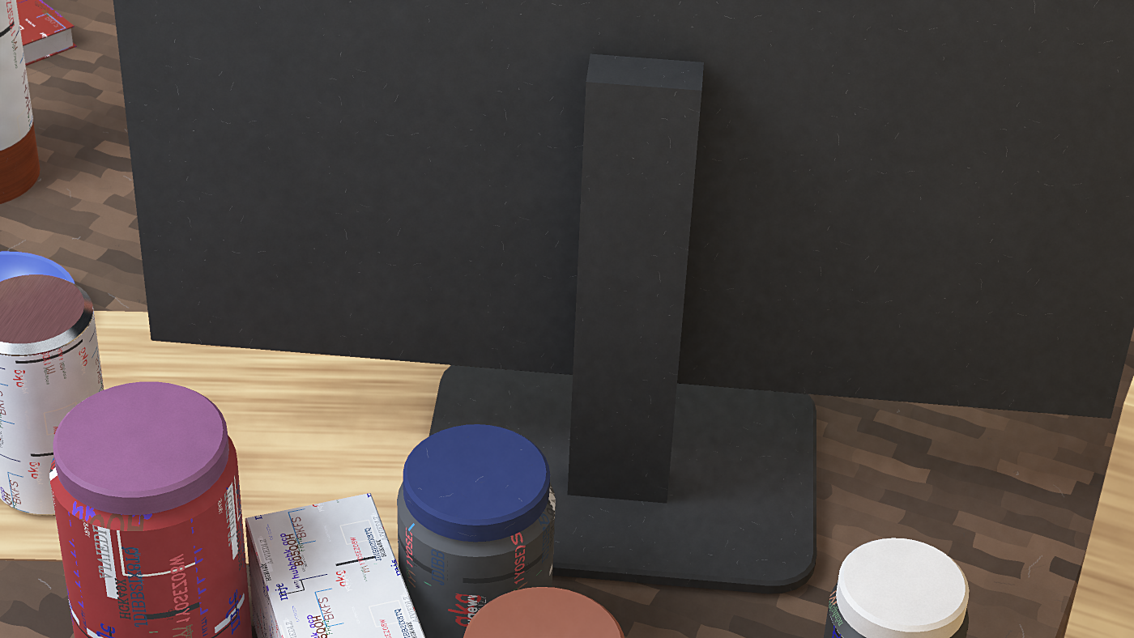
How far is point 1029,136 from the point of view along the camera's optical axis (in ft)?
3.533

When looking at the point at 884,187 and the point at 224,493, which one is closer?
the point at 224,493

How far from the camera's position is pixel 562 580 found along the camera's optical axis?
1182mm

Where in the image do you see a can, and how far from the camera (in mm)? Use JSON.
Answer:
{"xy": [40, 380], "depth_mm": 1141}

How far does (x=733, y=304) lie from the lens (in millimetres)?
1158

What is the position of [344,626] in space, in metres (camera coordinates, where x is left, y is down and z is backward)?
(0.105, 0.146, -1.046)

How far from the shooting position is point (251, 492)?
122.5 cm

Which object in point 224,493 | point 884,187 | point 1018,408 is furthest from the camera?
point 1018,408

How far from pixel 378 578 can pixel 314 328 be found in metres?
0.177

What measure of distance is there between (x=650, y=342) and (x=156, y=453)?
0.877ft

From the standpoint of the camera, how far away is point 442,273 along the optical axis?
1.162m

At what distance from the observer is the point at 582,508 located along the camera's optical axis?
1210mm

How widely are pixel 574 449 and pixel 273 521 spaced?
0.594 feet

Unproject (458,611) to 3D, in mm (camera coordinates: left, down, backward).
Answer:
(53, 144, -1083)

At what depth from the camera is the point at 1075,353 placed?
1159 mm

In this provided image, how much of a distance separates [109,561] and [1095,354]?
51.6 cm

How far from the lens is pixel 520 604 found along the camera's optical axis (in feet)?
3.184
